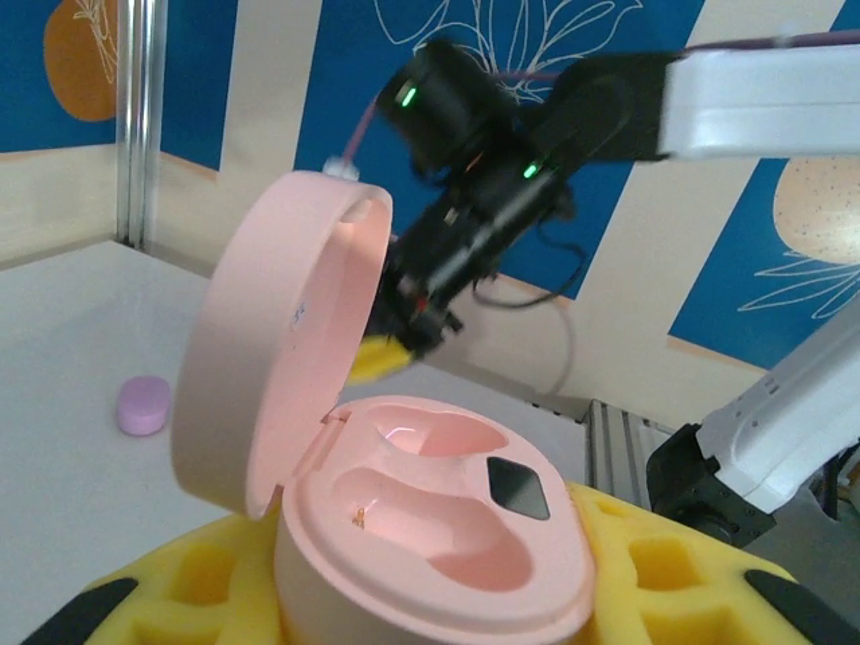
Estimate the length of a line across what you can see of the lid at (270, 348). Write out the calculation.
Actual size ~ 4.8 cm
Edge pixels: (215, 502), (333, 178)
Size in pixels = sqrt((333 - 215)**2 + (502 - 178)**2) = 345 px
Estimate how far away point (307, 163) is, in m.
0.724
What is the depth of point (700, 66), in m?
0.274
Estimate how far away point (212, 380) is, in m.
0.066
